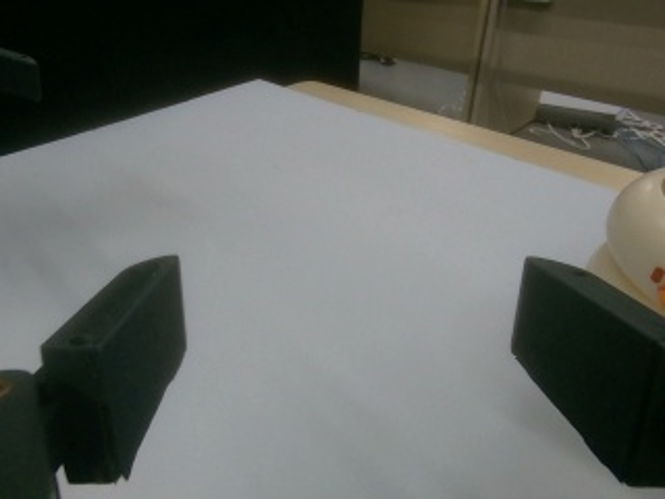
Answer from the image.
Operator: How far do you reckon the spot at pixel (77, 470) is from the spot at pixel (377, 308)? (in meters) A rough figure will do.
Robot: 0.23m
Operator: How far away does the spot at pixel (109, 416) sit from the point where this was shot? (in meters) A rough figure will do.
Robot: 0.06m
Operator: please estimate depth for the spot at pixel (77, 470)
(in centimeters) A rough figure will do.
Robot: 6cm
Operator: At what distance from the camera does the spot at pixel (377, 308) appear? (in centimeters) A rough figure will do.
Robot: 28cm
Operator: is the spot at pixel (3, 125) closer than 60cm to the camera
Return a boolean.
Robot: false
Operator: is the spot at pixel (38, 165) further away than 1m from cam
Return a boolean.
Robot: false
